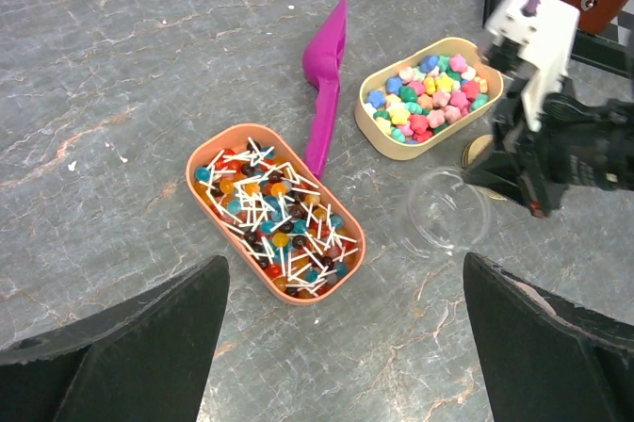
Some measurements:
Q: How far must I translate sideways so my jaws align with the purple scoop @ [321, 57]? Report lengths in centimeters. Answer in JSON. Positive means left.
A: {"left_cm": 2.6}
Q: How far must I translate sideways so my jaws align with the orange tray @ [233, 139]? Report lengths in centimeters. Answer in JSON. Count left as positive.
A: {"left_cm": 11.6}
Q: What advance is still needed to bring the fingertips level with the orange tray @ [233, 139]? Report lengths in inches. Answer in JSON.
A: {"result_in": 9.6}
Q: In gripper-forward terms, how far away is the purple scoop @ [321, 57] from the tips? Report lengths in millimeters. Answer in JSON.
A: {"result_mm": 333}
